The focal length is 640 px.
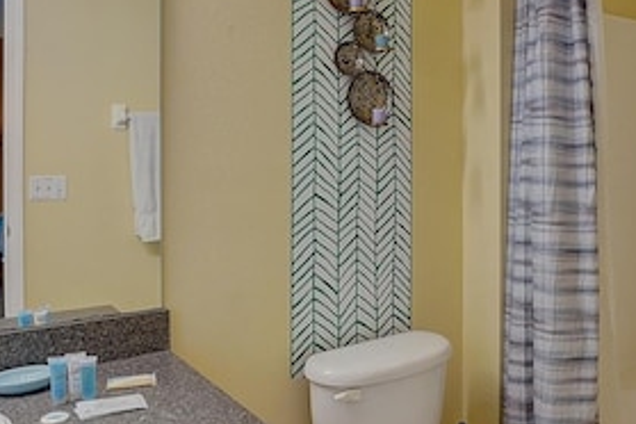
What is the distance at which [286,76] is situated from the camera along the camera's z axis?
1.88 m

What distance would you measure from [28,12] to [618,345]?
2.32 m

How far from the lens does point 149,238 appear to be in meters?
1.69

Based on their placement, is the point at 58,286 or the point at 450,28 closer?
the point at 58,286

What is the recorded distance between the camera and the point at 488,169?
214 centimetres

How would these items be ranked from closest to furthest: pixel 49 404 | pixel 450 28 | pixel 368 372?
pixel 49 404 < pixel 368 372 < pixel 450 28

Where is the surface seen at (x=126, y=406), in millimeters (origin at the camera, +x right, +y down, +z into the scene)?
(-371, 380, 1349)

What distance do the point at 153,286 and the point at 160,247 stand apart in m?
0.10

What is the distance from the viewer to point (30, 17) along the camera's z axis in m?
1.52

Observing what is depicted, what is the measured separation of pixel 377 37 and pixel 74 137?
954mm

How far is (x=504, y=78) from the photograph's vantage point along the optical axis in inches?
82.0

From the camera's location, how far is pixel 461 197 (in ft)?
7.40

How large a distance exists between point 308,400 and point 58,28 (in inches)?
49.0

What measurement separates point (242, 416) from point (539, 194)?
3.80 feet

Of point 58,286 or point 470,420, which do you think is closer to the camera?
point 58,286

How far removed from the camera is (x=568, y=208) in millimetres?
1959

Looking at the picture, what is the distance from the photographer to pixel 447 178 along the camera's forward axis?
2221 mm

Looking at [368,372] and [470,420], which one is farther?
[470,420]

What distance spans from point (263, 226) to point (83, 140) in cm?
54

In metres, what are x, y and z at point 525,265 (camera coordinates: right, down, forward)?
(0.67, 0.17, 2.03)

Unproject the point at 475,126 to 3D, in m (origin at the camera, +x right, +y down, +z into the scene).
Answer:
(0.55, -0.30, 2.18)

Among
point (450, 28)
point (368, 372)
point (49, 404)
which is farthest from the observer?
point (450, 28)

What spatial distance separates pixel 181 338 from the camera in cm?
179
